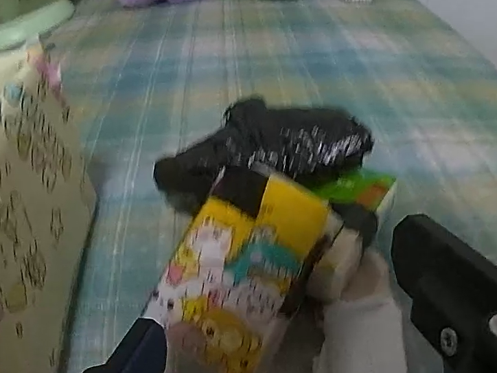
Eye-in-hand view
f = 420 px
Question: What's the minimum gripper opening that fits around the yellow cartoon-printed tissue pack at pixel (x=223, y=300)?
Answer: 0.049 m

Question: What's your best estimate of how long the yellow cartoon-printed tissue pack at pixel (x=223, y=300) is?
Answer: 0.072 m

